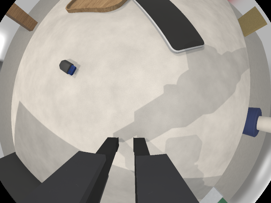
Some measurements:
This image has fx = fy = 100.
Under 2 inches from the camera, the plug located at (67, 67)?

nope

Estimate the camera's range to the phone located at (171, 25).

approximately 4.6 inches

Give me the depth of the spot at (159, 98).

approximately 4.9 inches

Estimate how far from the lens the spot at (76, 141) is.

approximately 4.8 inches

